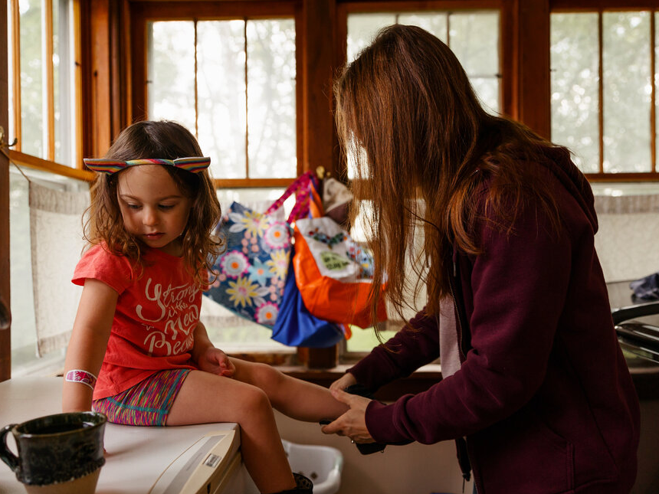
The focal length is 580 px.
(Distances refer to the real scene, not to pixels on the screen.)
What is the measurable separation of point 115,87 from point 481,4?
1.51 metres

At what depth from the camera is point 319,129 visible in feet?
7.65

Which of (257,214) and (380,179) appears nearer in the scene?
(380,179)

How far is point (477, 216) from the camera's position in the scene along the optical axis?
2.71ft

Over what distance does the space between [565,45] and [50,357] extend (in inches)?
91.2

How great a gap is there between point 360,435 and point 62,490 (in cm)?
51

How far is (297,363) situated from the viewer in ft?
7.71

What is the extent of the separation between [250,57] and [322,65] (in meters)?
0.32

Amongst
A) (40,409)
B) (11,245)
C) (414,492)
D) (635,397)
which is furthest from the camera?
(414,492)

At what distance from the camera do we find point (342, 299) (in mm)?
2020

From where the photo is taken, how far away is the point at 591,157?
94.6 inches

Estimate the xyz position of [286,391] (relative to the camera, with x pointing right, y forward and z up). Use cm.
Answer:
(-10, 133, -33)

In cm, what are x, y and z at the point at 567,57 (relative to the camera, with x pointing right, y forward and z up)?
(98, 240, 78)

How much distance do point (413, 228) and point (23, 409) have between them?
83 cm

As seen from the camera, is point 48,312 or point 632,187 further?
point 632,187

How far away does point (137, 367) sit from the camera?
1160 millimetres

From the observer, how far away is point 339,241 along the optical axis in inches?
84.3

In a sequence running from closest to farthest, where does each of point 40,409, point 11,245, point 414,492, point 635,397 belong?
point 635,397 < point 40,409 < point 11,245 < point 414,492

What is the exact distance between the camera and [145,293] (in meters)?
1.17

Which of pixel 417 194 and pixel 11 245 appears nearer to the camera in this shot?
pixel 417 194

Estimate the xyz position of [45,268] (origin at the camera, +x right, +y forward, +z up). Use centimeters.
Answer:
(-89, 183, -7)

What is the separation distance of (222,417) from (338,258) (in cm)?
106

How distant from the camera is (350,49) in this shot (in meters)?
2.43
